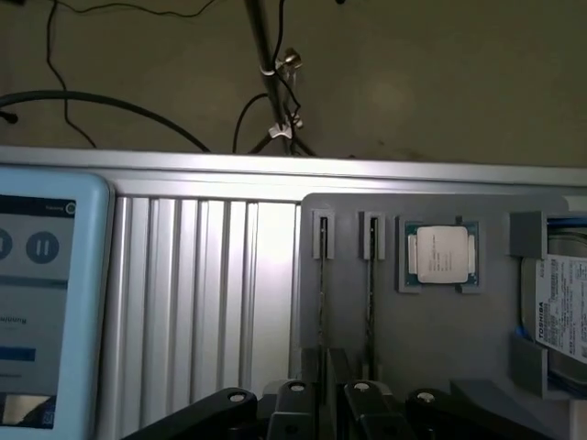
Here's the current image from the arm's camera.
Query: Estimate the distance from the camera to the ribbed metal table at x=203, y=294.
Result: approx. 29 centimetres
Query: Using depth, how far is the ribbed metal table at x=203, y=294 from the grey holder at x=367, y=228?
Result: approx. 14 centimetres
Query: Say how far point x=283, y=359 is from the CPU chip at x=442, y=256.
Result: approx. 15 centimetres
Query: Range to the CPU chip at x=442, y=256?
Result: approx. 27 centimetres
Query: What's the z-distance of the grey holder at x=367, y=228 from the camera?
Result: approx. 26 centimetres
